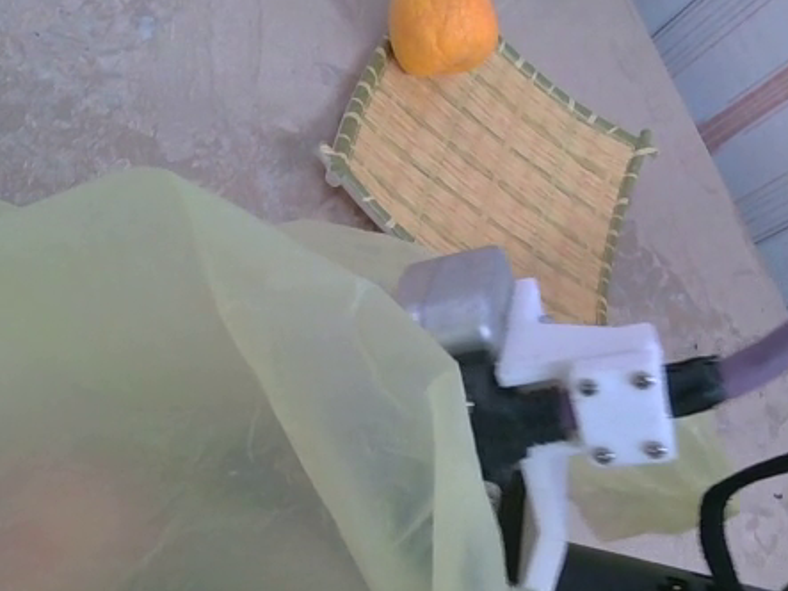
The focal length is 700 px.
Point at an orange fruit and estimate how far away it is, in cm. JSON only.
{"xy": [443, 16], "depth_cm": 39.2}
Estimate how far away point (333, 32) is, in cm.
42.3
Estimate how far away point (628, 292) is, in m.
0.512
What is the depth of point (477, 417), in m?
0.130
